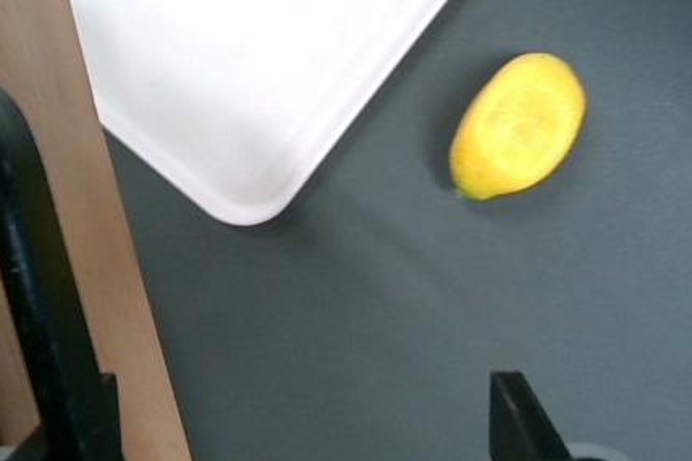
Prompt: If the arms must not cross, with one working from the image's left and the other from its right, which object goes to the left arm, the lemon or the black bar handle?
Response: the black bar handle

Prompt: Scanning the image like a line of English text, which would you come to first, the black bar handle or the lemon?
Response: the black bar handle

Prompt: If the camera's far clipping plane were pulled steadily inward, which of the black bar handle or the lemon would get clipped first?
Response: the lemon

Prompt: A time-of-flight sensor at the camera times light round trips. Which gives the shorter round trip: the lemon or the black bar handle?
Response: the black bar handle

